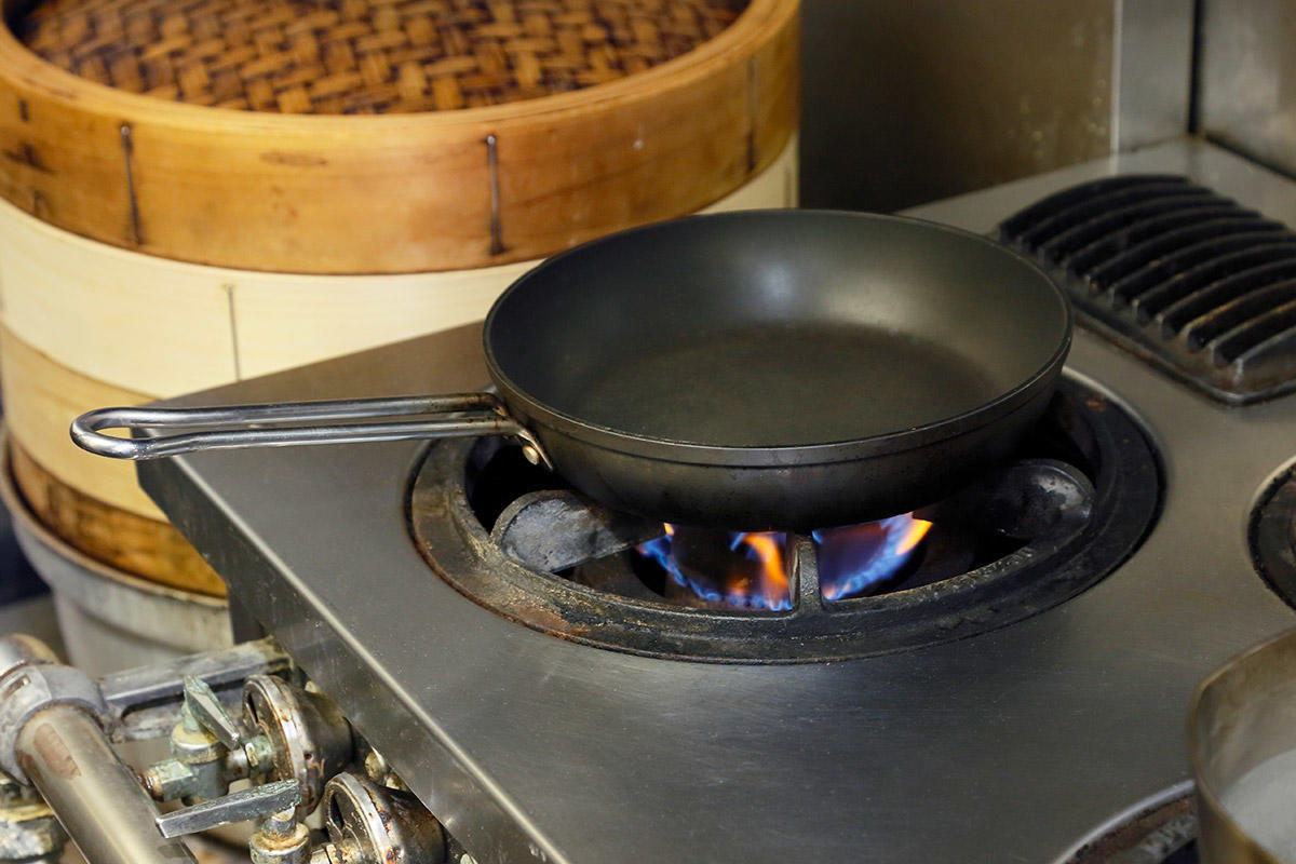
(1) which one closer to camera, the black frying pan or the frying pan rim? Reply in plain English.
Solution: That's the frying pan rim.
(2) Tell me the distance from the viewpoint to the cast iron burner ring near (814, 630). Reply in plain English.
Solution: Looks like 1.002 m.
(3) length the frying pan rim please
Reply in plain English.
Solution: Roughly 0.234 m.
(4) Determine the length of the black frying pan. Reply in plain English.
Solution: 0.472 m.
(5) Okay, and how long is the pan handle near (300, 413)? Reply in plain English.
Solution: It's about 0.198 m long.
